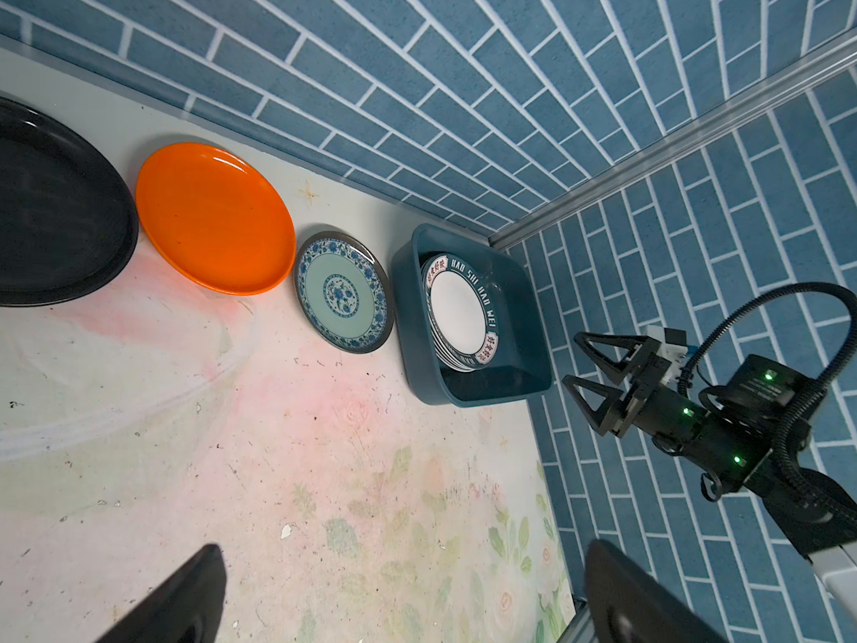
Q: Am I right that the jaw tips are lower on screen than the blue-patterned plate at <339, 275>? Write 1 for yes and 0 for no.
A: 1
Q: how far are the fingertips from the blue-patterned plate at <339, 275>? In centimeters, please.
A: 40.7
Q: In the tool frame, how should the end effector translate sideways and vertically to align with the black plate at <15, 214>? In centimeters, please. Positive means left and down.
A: [27.7, -4.9]
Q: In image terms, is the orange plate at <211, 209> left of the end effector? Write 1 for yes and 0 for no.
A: 1
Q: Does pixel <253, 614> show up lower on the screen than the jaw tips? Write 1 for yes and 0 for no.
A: 1
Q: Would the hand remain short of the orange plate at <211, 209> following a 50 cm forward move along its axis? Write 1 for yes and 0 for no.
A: 0
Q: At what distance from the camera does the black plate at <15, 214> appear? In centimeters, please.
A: 26.5
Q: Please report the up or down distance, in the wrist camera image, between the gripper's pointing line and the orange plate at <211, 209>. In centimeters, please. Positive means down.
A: -3.6
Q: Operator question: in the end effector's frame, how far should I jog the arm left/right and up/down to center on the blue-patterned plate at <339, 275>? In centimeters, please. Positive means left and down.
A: [7.8, 4.9]
